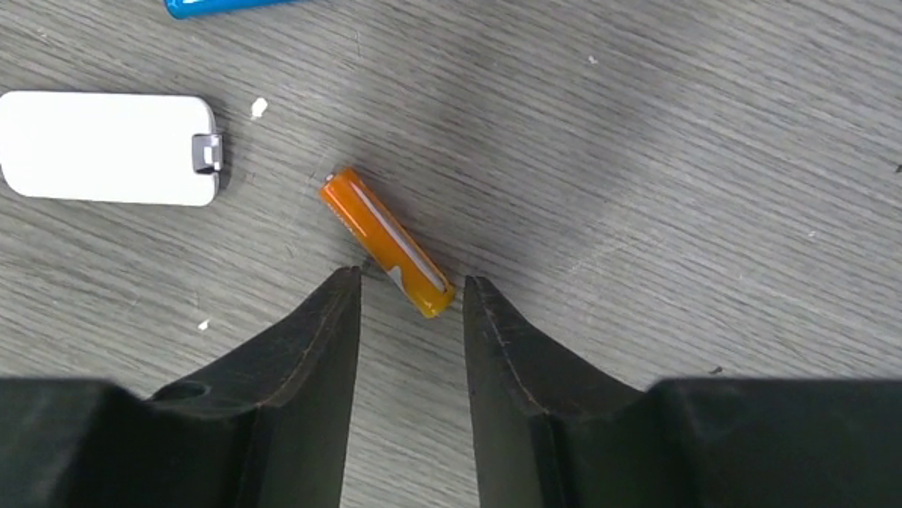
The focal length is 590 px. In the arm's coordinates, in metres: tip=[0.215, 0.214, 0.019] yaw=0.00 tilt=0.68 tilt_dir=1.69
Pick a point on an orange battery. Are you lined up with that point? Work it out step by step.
Orange battery: at (346, 192)
Where the gripper would land if lowered straight down: (409, 285)
Gap right in the picture ≈ -0.015 m
Gap up in the picture ≈ 0.024 m
Picture right, in the arm's axes = (cos(yaw), sin(yaw)) = (cos(0.00), sin(0.00)) = (1.000, 0.000)
Picture up, in the arm's axes = (-sin(yaw), cos(yaw)) = (0.000, 1.000)
Move = gap right × picture right + gap up × picture up = -0.015 × (1.000, 0.000) + 0.024 × (0.000, 1.000) = (-0.015, 0.024) m
New position = tip + move = (0.215, 0.214) + (-0.015, 0.024) = (0.200, 0.238) m
Distance to move = √((-0.015)² + 0.024²) = 0.028 m
Lined up (within 0.02 m)? 0.028 ≥ 0.02, so no
